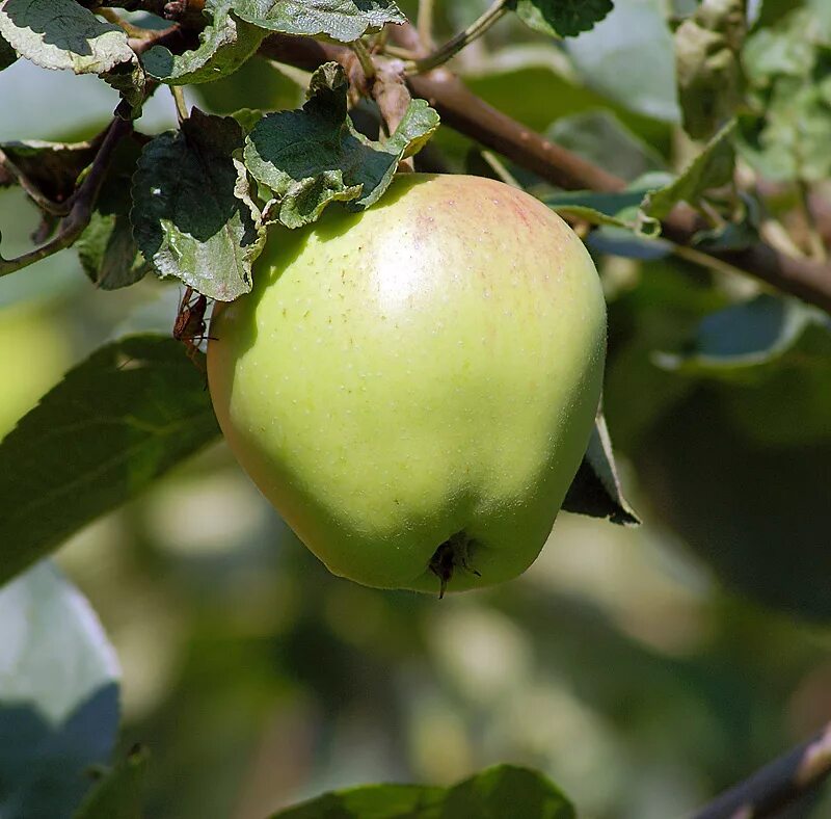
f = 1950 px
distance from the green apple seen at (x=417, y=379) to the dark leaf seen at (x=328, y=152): 4.6 centimeters
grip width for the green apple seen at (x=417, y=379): 7.3 centimeters
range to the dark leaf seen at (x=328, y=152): 34.5 centimeters
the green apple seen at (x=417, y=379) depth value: 33.1 centimeters
